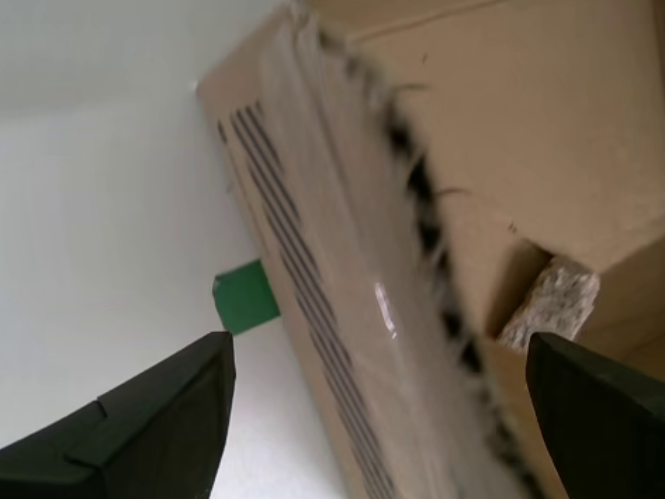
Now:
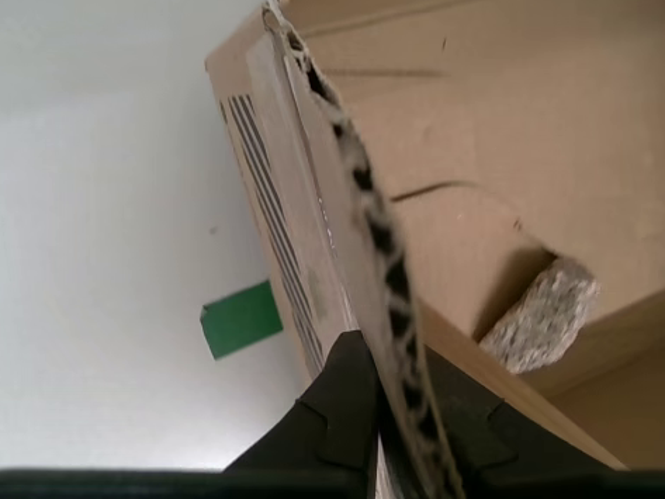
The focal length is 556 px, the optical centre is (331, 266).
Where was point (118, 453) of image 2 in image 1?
hidden
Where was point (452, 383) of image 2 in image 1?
on the gripper
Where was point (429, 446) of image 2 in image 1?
on the gripper
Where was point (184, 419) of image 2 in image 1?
hidden
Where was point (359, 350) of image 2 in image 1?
on the gripper
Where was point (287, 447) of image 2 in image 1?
on the gripper
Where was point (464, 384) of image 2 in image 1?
on the gripper
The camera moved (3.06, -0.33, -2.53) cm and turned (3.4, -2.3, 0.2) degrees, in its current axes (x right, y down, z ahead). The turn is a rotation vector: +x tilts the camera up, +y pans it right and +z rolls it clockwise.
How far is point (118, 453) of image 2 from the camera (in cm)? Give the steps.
Same point in image 1: hidden, so can't triangulate
Depth by eye ~ 23.2 cm
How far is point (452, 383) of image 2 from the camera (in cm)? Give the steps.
Same point in image 1: it moves with the camera, so can't triangulate
Depth by eye ~ 8.0 cm
